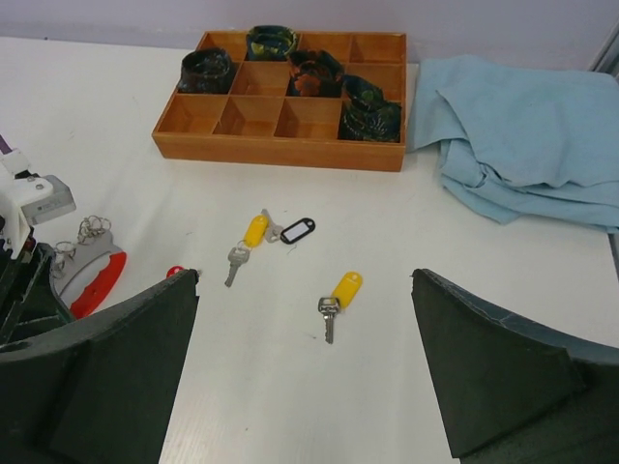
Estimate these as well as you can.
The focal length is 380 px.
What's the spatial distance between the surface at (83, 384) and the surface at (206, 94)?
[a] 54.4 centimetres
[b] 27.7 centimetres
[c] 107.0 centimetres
a
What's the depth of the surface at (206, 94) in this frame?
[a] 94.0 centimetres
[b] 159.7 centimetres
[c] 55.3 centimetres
c
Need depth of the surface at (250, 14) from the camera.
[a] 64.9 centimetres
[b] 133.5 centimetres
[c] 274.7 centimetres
a
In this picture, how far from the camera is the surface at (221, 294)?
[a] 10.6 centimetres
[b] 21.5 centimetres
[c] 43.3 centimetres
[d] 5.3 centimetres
c
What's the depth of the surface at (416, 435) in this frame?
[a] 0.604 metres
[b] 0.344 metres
b
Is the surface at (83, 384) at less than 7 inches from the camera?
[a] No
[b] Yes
b
